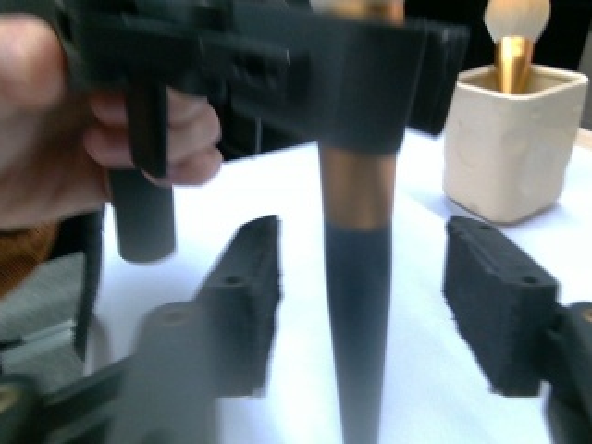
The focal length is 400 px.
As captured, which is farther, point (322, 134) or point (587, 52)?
point (587, 52)

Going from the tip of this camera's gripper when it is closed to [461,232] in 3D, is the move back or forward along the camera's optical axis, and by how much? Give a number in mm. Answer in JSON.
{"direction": "back", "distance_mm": 19}

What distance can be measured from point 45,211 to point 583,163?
0.45m

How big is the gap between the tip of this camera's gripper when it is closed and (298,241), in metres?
0.23

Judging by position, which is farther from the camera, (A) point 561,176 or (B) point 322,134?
(A) point 561,176

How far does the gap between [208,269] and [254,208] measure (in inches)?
3.76

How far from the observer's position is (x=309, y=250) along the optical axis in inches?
13.08

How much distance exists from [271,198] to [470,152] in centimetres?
20.0

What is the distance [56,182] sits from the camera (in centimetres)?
18.4

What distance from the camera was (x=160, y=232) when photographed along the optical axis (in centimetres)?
19.6

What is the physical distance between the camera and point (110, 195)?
189mm

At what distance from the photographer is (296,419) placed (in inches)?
8.26

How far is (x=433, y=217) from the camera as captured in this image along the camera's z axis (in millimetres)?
345

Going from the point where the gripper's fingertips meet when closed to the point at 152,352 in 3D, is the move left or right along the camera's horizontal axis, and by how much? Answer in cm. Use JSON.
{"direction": "left", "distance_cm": 4.0}

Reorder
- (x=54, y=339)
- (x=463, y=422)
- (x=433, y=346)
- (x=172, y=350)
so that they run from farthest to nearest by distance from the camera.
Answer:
1. (x=54, y=339)
2. (x=433, y=346)
3. (x=463, y=422)
4. (x=172, y=350)

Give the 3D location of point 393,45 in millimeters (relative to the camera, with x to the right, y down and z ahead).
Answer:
(17, -30, 67)

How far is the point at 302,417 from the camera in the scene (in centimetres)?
21.0

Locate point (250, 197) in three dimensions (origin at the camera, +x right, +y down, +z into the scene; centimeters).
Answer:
(-4.7, -2.6, 42.8)

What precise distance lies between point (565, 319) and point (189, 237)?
1.128 ft

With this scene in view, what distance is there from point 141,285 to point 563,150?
346 mm

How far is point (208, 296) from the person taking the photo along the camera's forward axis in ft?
0.25

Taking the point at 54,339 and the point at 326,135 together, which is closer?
the point at 326,135

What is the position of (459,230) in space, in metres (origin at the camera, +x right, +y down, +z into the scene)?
(0.039, 0.002, 0.093)

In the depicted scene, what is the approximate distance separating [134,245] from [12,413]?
0.15 meters

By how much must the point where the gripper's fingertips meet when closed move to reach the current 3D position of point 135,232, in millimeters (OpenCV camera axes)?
(-91, -2, 79)

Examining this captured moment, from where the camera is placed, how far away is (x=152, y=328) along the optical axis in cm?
6.9

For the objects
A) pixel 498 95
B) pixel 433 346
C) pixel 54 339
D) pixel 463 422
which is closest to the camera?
pixel 463 422
